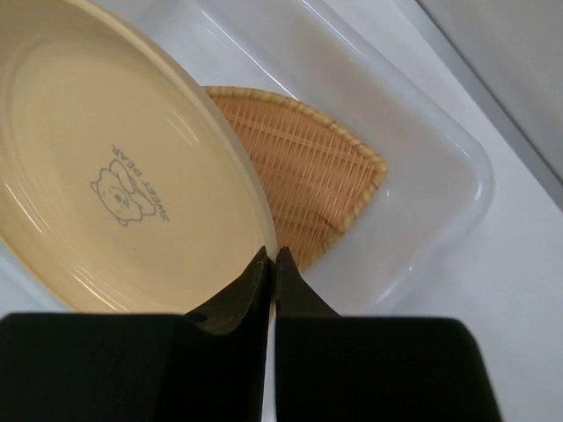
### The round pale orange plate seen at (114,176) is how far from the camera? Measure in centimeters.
I'd estimate 18.6 cm.

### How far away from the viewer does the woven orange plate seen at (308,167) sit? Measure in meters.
The depth is 0.342 m.

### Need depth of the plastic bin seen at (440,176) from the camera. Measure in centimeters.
It's 34.5 cm away.

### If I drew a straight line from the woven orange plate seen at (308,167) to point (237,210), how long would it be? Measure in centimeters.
Looks like 18.7 cm.

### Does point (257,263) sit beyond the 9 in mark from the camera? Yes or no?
No.

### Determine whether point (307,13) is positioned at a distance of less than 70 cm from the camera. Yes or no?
Yes.

